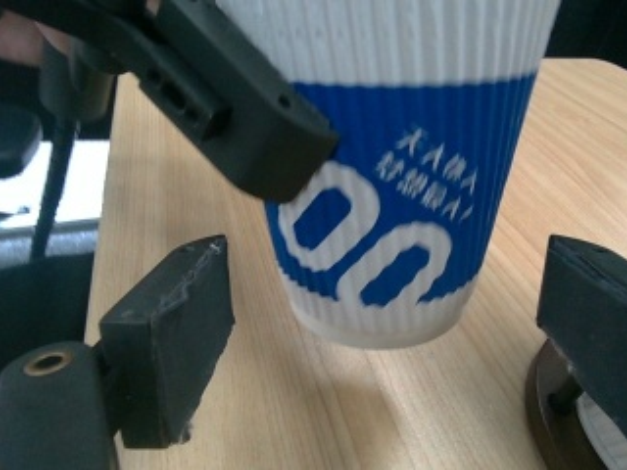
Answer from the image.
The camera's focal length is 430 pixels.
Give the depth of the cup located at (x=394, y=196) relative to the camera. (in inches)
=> Somewhere near 3.4 inches.
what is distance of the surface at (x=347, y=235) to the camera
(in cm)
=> 9.5 centimetres, roughly.
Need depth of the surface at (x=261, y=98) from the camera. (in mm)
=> 74 millimetres or so.
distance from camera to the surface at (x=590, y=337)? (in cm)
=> The depth is 7.4 centimetres.
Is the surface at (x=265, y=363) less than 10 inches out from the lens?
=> yes
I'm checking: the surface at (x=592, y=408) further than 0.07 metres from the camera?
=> yes
